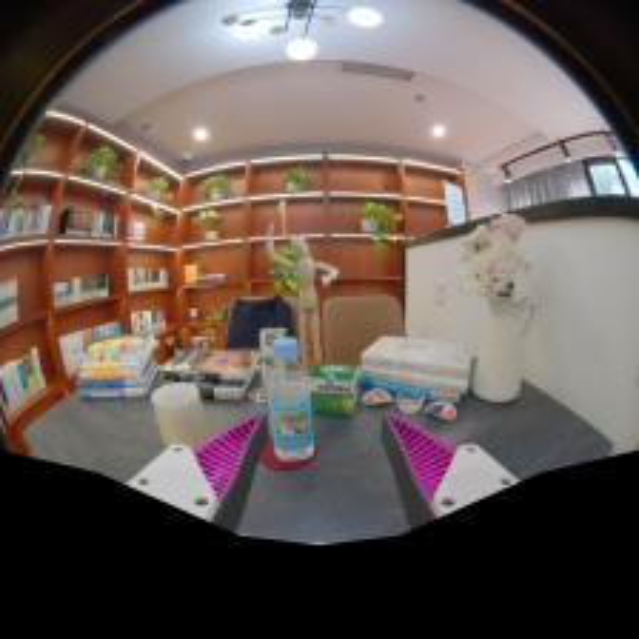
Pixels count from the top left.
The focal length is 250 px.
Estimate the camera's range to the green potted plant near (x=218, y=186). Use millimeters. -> 2097
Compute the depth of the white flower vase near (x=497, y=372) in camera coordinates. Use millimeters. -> 386
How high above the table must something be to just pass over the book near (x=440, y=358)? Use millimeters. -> 82
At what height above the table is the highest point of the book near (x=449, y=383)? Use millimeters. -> 53
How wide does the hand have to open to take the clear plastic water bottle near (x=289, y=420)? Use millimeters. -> 48
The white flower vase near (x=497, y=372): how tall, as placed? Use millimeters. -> 198
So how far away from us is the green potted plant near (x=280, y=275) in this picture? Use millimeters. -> 2280
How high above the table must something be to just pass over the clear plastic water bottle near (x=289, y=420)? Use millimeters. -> 174
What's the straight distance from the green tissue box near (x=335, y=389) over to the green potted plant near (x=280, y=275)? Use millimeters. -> 1973
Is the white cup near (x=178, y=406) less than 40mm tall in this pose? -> No
